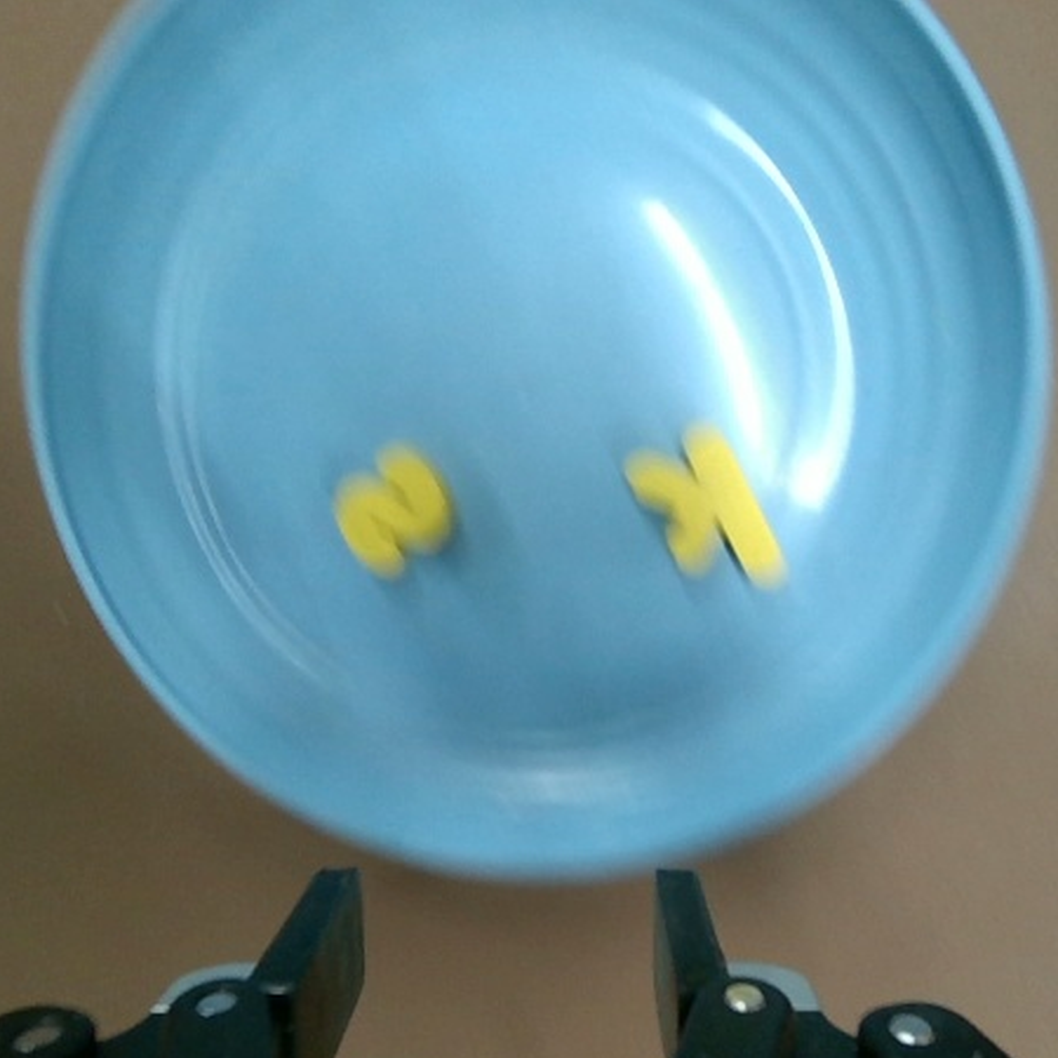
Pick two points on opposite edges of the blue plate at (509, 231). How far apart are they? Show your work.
Real size ≈ 19.6 cm
Opposite edges: (31, 438), (1042, 438)
Apparent size = 1042 − 31 = 1011 px
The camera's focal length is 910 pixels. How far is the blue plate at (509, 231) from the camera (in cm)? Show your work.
Depth = focal length × real size / apparent size = 910 × 19.6 / 1011 = 17.6 cm
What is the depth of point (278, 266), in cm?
19.2
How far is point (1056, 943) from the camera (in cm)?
20.8
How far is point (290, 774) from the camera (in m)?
0.197
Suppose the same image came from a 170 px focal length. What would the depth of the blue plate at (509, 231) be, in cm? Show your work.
Depth = focal length × real size / apparent size = 170 × 19.6 / 1011 = 3.3 cm
